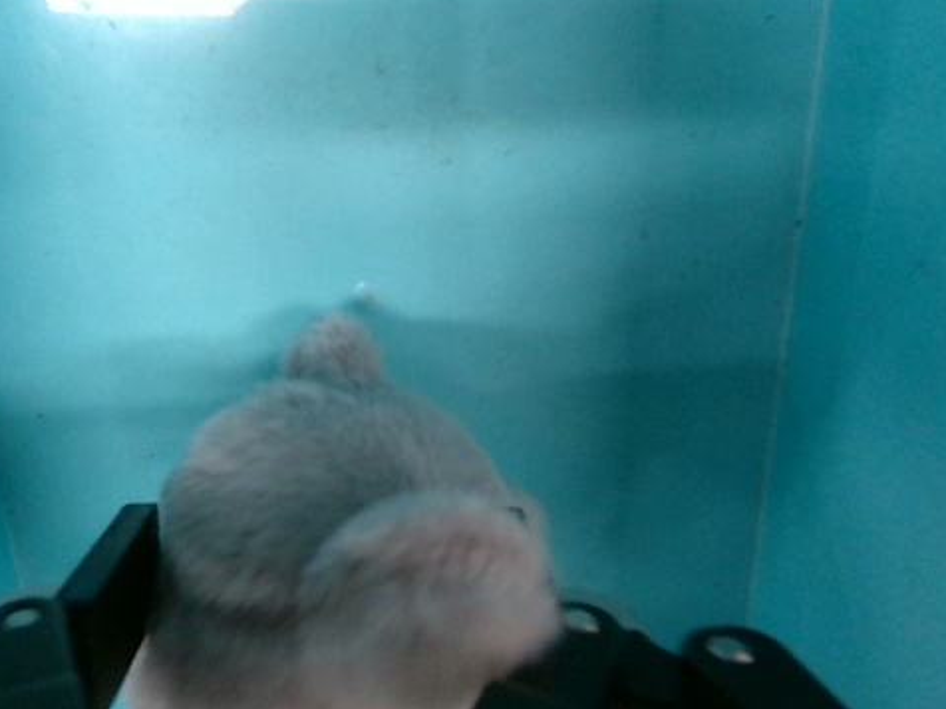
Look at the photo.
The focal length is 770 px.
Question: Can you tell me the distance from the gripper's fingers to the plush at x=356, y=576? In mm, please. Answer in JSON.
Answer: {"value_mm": 42}

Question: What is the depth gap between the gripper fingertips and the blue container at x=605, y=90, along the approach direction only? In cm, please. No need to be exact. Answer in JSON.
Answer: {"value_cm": 3}

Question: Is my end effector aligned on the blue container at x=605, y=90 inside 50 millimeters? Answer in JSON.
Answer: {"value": false}

